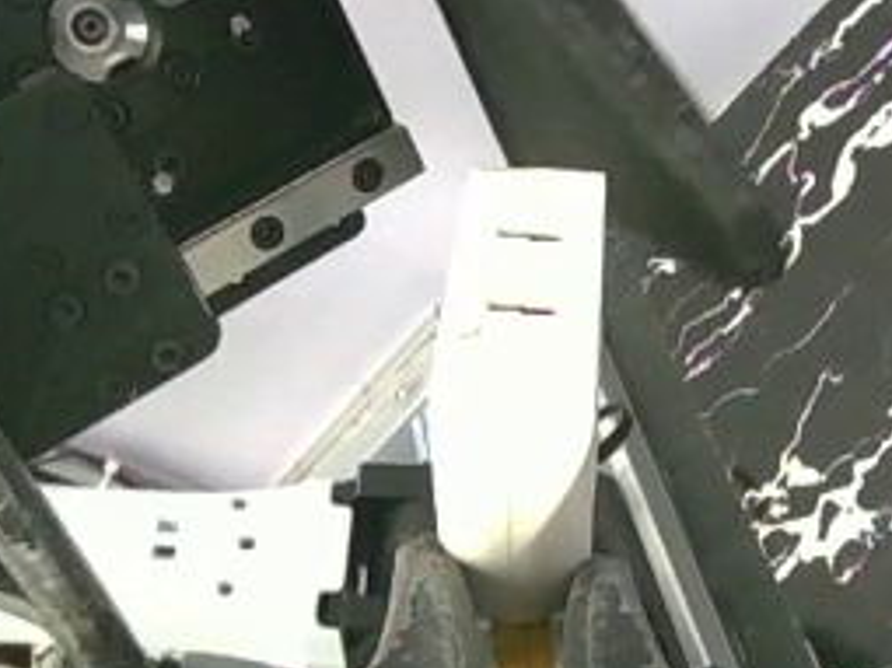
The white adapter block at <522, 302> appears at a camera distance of 14 cm.
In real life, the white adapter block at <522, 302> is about 5 cm long.
